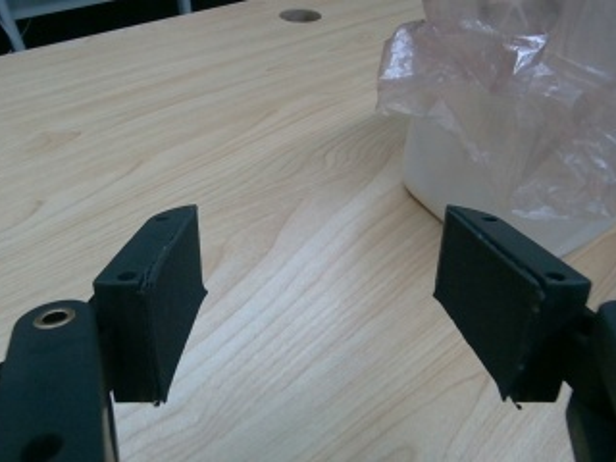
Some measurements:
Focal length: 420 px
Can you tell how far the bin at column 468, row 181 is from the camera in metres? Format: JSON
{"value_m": 0.213}
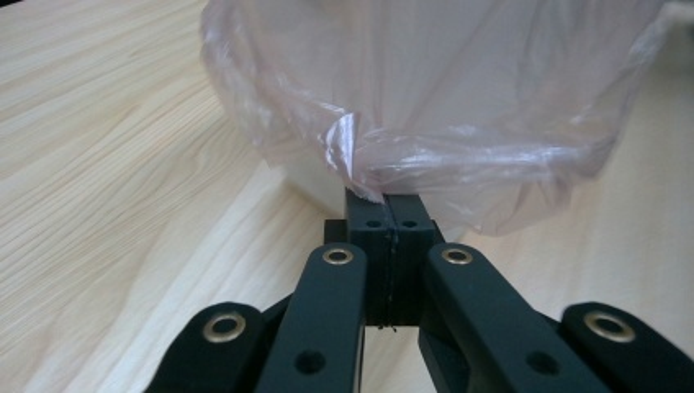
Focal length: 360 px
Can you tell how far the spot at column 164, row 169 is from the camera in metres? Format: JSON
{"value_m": 0.196}
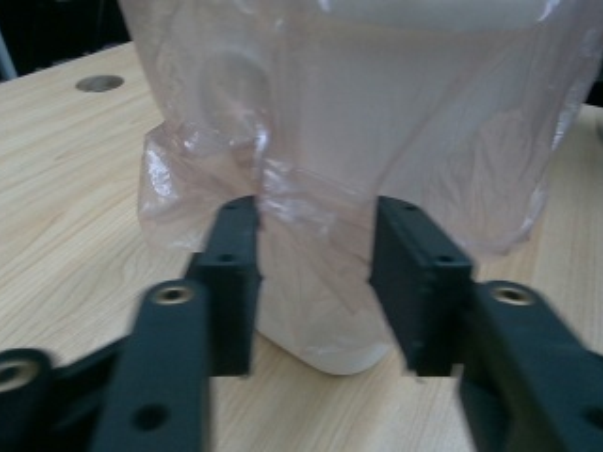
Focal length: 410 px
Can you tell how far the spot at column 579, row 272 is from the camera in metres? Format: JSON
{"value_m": 0.246}
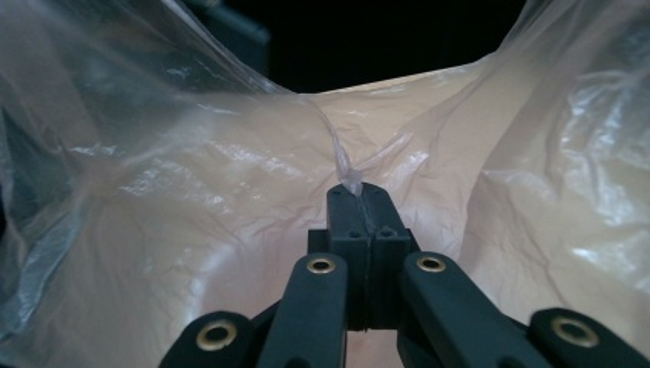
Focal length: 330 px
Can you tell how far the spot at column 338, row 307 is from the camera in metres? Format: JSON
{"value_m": 0.063}
